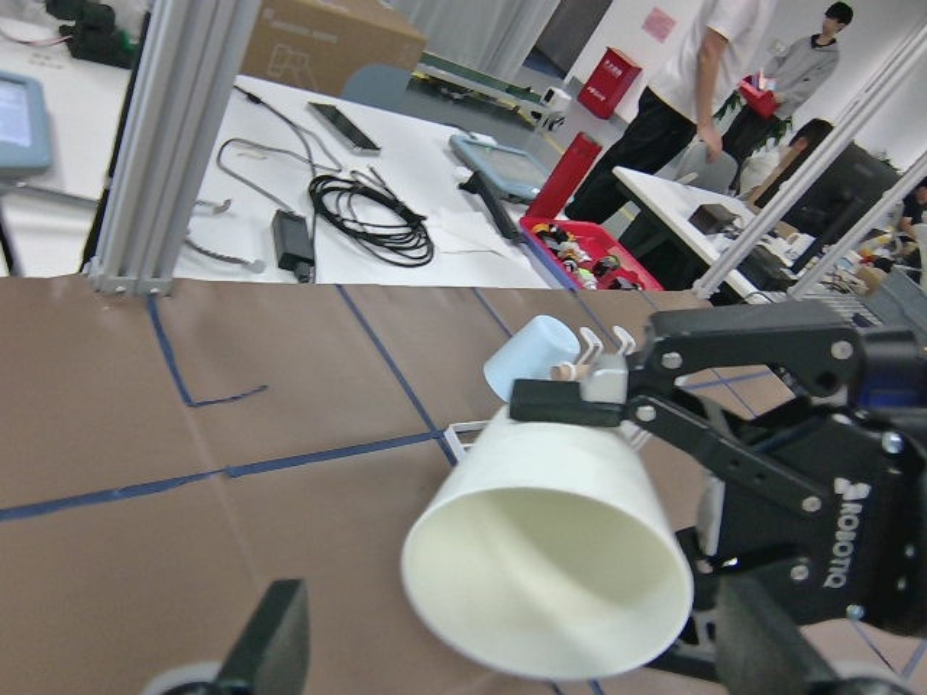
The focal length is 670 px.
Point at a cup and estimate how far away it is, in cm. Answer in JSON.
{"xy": [545, 565], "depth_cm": 23.7}
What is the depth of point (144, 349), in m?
0.603
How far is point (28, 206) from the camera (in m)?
0.759
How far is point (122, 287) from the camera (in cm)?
61.9
